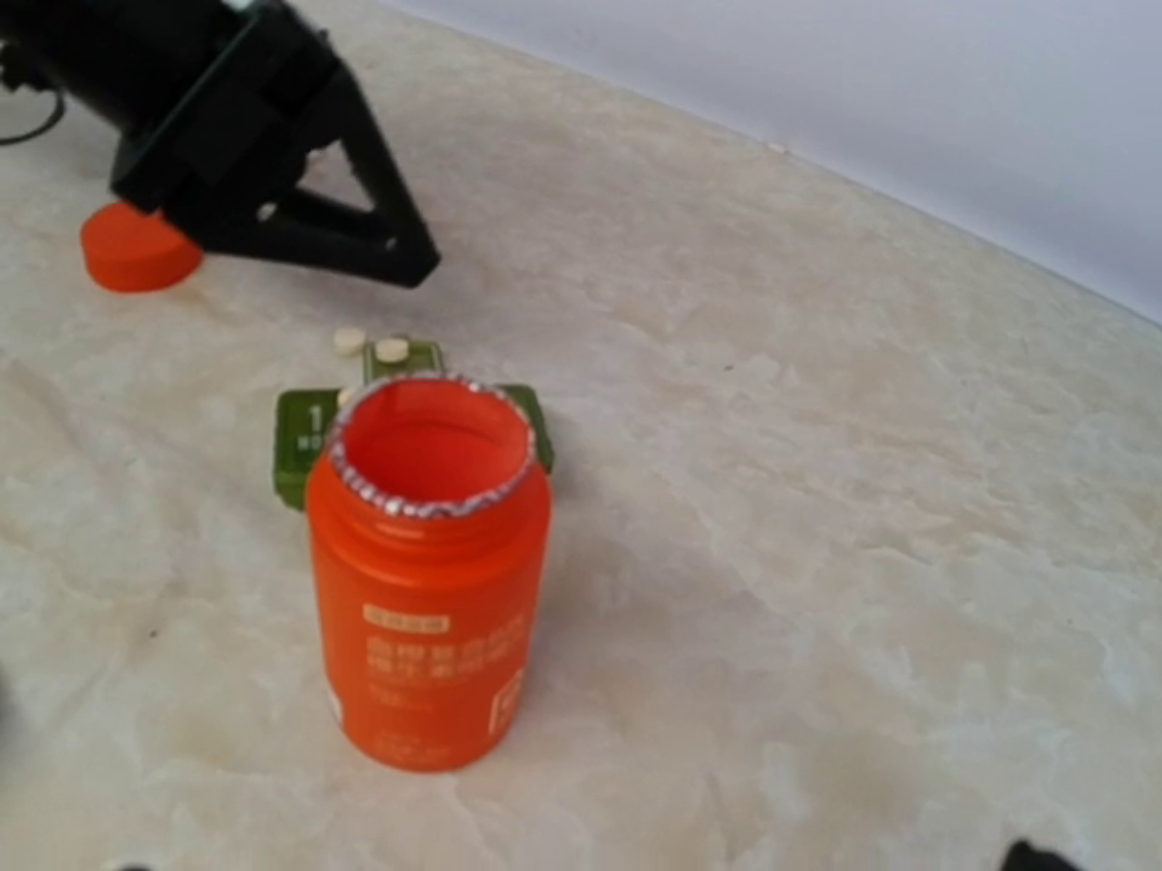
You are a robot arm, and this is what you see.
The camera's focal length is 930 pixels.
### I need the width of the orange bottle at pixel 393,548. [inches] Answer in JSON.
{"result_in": 1.9}

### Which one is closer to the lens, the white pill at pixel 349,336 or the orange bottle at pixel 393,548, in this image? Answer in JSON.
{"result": "orange bottle"}

